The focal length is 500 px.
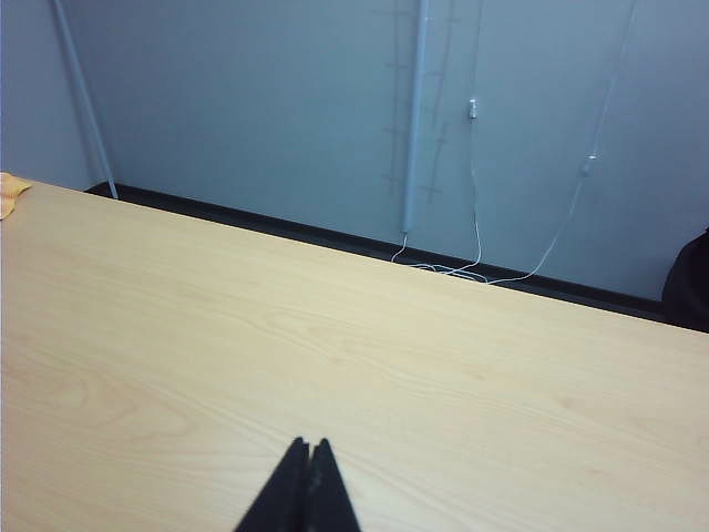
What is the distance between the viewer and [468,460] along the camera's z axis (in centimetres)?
48.6

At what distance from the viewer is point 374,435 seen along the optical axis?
19.99 inches

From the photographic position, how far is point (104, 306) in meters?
0.67

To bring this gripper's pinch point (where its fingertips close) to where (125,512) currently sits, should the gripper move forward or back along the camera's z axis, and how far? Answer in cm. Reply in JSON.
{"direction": "forward", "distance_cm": 33.6}

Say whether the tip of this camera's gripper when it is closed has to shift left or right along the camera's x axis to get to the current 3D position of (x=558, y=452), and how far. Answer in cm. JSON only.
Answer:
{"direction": "right", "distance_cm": 20.3}

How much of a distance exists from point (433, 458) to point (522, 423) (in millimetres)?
107

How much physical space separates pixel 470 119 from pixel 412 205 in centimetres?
42.4

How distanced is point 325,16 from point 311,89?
0.26 metres

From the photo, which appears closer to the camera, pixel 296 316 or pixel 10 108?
pixel 296 316

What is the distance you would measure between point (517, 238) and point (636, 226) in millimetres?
416

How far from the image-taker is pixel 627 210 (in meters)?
1.83

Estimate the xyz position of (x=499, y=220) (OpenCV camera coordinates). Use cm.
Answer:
(54.9, -17.6, 200.1)

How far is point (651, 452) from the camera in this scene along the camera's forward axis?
1.640ft

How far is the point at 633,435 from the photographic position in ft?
1.70

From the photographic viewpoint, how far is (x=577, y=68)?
1632 mm

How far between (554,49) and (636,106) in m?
0.33

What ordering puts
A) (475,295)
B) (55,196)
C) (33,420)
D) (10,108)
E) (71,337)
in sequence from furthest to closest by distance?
(10,108) > (55,196) > (475,295) > (71,337) > (33,420)

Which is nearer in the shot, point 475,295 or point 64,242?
point 475,295

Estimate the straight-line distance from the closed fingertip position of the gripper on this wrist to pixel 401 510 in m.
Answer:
0.39

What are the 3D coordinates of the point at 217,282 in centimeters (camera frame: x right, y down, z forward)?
(-20.6, 2.5, 72.5)

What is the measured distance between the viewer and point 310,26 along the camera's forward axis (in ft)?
5.96

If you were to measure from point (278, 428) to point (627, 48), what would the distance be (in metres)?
1.62

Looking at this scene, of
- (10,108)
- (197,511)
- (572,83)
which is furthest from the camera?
(10,108)

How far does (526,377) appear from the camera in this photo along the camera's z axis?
1.912 ft

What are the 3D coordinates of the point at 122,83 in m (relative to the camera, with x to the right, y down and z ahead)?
(-1.020, -0.773, 2.167)

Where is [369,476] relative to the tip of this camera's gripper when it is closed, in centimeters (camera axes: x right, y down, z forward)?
(1.7, 15.9, 37.3)

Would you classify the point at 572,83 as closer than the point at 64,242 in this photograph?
No
